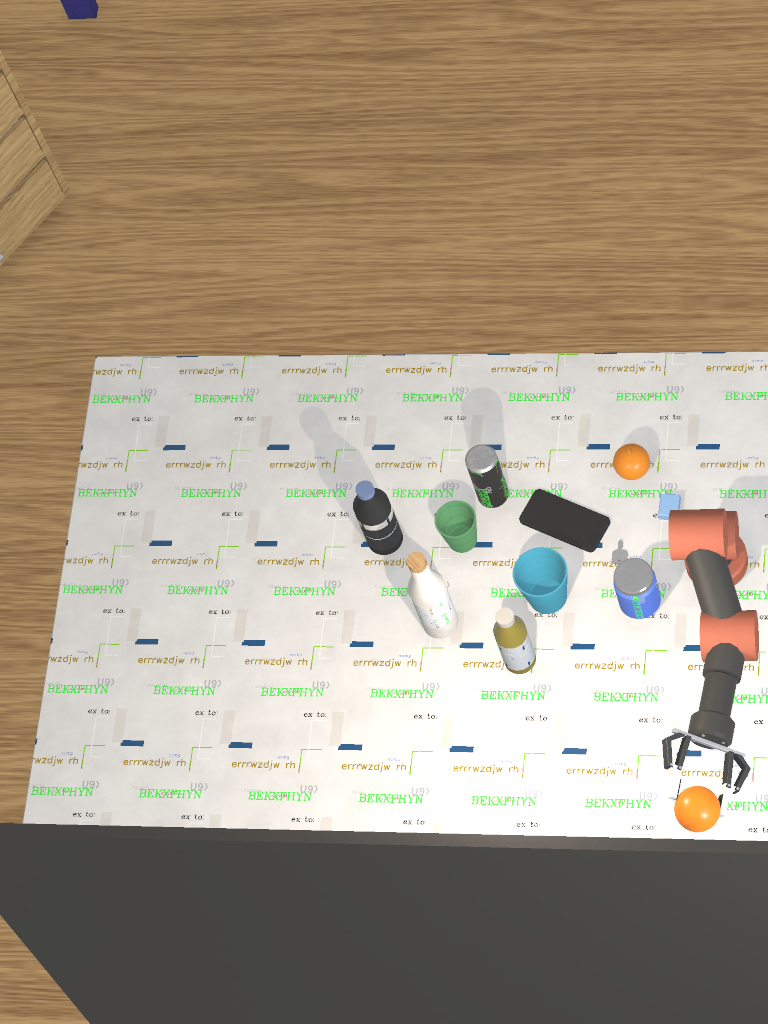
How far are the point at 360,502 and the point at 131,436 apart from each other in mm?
526

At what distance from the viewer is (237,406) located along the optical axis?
223.59 inches

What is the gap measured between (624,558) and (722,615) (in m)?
0.40

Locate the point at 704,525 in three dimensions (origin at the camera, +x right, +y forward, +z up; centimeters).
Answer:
(49.0, 504.7, -2.1)

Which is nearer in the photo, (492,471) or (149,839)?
(149,839)

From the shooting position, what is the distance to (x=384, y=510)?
5.38 m

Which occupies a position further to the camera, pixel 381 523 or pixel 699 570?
pixel 381 523

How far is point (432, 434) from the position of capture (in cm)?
558.2

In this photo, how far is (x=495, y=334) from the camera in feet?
21.16

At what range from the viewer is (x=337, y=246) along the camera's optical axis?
6612mm

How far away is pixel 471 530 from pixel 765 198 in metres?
1.39

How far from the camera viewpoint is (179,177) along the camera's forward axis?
6762 millimetres

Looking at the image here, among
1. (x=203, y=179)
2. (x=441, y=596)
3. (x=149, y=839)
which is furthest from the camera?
(x=203, y=179)

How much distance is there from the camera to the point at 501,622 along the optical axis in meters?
5.21

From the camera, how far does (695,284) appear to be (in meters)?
6.42

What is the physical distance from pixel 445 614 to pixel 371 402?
0.47 meters

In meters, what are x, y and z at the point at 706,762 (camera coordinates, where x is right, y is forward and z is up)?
(0.510, 5.216, -0.396)
